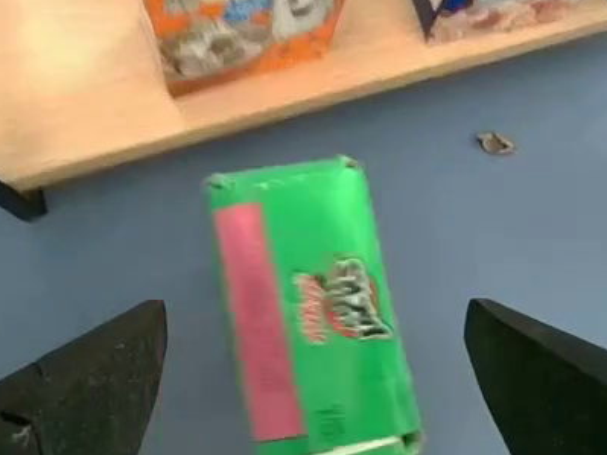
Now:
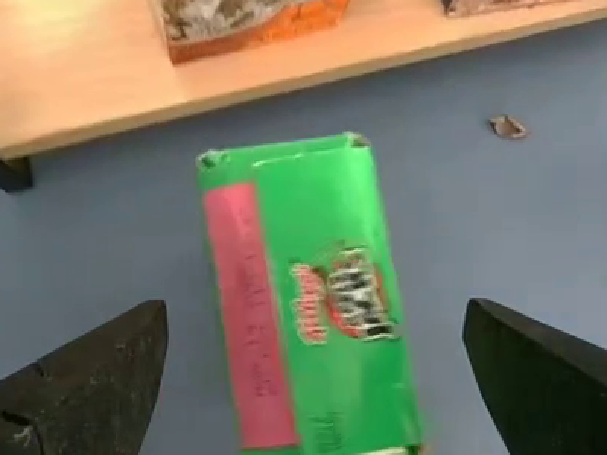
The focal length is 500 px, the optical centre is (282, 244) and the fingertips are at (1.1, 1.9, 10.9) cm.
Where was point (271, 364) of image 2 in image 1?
[278, 363]
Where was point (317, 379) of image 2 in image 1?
[319, 375]
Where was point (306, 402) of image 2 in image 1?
[310, 396]
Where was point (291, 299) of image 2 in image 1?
[294, 304]
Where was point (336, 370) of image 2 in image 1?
[337, 367]
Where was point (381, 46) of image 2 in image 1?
[365, 73]
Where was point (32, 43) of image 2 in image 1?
[45, 86]
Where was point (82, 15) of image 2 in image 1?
[89, 59]
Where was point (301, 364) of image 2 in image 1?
[305, 362]
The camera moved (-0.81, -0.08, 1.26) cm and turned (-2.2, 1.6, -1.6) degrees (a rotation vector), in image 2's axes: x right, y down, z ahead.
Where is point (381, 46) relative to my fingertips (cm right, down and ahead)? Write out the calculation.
Match in image 1: (365, 73)
Lens distortion: small
Without the rotation = (365, 73) rotated by (2.2, -1.6, 1.6) degrees = (357, 54)
Parallax in x = 357 - 381 = -24 px
Pixels from centre = 357 - 282 = 75 px
Depth = (focal length · move right - pixels from centre · move ahead) / parallax = (500 · (-0.81) - 75 · 1.26) / (-24) = (-405 - 94.5) / (-24) = -499.5 / (-24) = 20.8 cm
Right of the camera = (x - centre x) · depth / focal length = (381 - 282) · 20.8 / 500 = 4.1 cm
Down from the camera = (y - centre y) · depth / focal length = (46 - 244) · 20.8 / 500 = -8.2 cm
Offset = (right, down, depth) - fingertips = (4.1, -8.2, 20.8) - (1.1, 1.9, 10.9) = (3.0, -10.1, 9.9) cm
If I closed now, would that point be between the fingertips? no
